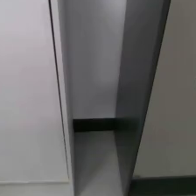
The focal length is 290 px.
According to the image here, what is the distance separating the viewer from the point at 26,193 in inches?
37.76

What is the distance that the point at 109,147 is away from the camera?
1.081 metres

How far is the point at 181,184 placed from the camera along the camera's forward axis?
998 mm

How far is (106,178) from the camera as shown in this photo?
1.018 meters

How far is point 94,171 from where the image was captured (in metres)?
1.026

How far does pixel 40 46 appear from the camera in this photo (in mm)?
539

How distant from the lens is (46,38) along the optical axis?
20.70 inches

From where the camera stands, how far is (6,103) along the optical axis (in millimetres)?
684
